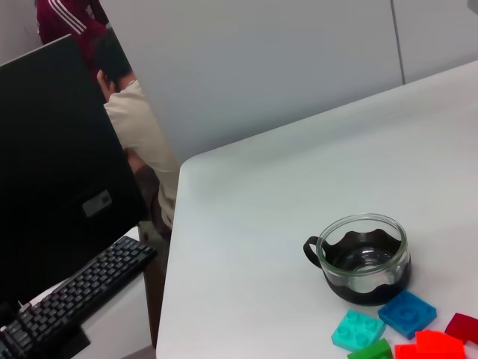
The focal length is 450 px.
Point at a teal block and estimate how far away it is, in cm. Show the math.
Pixel: (359, 330)
Endpoints: (339, 325), (377, 340)
Apparent size = √((377 - 339)² + (340 - 325)²) = 41 px
Physical size ≈ 3.1 cm
Distance from the camera = focal length × physical size / apparent size = 450 × 3.1 / 41 = 34.0 cm
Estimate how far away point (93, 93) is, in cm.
70.0
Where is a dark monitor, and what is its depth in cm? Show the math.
Pixel: (72, 198)
Endpoints: (73, 39), (73, 273)
Apparent size = 273 - 39 = 234 px
Physical size ≈ 38.9 cm
Distance from the camera = focal length × physical size / apparent size = 450 × 38.9 / 234 = 74.8 cm
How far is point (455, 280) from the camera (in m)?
0.376
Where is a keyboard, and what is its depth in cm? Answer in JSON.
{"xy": [82, 295], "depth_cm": 82.3}
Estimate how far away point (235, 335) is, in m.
0.409
